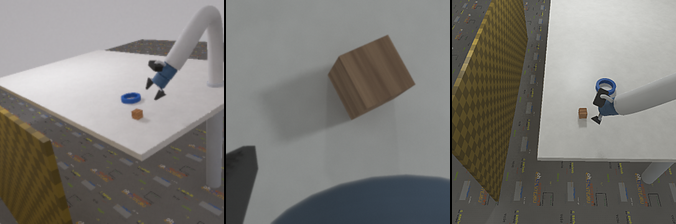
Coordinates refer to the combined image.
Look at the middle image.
my fingertips and the cube, less than 190 mm apart?
[1] No [2] Yes
-> 2
